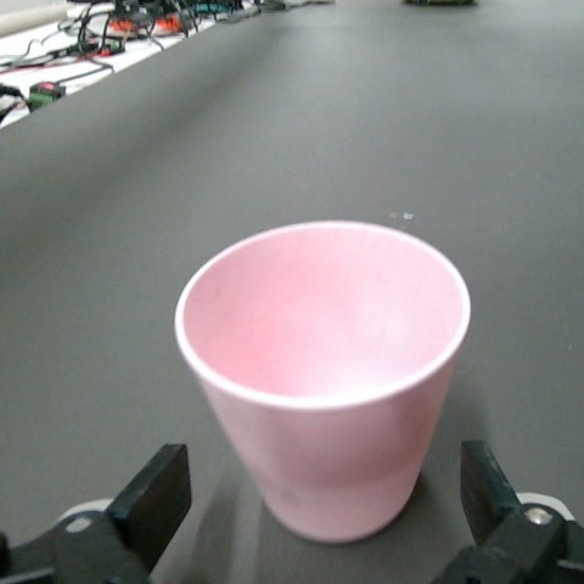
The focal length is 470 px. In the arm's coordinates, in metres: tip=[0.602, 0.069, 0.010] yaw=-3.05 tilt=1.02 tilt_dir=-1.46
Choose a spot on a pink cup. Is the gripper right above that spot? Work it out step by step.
Pink cup: pixel (324, 371)
Spot straight below the gripper: (329, 484)
Gap right in the picture ≈ -0.002 m
Gap up in the picture ≈ 0.034 m
Picture right, in the arm's axes = (cos(yaw), sin(yaw)) = (cos(-3.05), sin(-3.05)) = (-0.996, -0.091)
Picture up, in the arm's axes = (-sin(yaw), cos(yaw)) = (0.091, -0.996)
Move = gap right · picture right + gap up · picture up = -0.002 · (-0.996, -0.091) + 0.034 · (0.091, -0.996) = (0.005, -0.034) m
Goal = tip + move = (0.602, 0.069) + (0.005, -0.034) = (0.607, 0.035) m
Distance to move = √(0.005² + (-0.034)²) = 0.034 m
Lined up (within 0.02 m)? 0.034 ≥ 0.02, so no
